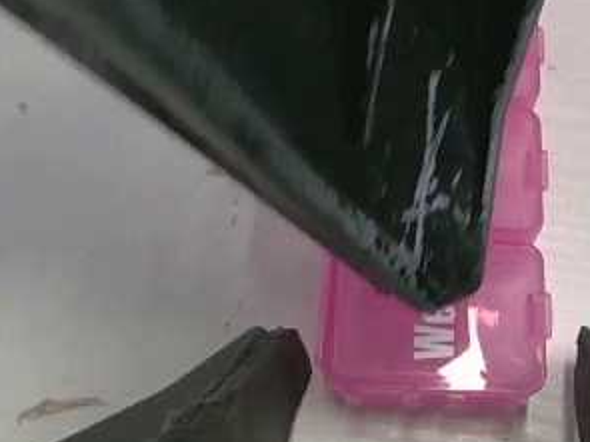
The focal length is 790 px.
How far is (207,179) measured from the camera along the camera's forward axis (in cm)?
17.7

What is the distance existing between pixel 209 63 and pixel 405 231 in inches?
1.39

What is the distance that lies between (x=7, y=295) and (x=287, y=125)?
11.3 cm

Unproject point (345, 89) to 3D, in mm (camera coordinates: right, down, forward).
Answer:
(5, -14, 83)

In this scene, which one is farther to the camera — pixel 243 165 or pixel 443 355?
pixel 443 355

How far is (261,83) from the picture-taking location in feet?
0.244

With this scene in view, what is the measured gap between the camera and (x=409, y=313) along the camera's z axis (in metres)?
0.134

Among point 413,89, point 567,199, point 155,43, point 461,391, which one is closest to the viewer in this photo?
point 155,43

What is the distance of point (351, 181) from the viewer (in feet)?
0.284

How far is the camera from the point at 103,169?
0.181 metres

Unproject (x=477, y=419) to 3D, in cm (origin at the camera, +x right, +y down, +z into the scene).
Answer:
(3.5, 3.8, 14.6)

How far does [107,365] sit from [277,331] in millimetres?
38

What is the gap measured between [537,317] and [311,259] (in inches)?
2.08

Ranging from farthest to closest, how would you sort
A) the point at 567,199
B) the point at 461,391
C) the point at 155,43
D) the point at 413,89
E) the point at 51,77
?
the point at 51,77 → the point at 567,199 → the point at 461,391 → the point at 413,89 → the point at 155,43

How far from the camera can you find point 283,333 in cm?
14.7

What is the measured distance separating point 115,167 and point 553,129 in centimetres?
9.7

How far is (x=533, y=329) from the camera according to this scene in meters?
0.128

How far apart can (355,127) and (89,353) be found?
99 millimetres

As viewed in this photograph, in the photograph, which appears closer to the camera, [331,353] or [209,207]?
[331,353]

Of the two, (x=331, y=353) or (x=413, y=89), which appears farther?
(x=331, y=353)

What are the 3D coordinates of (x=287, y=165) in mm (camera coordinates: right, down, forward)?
(-1, -6, 80)

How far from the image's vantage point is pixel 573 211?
16.1 cm

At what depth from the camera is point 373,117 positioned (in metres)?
0.086
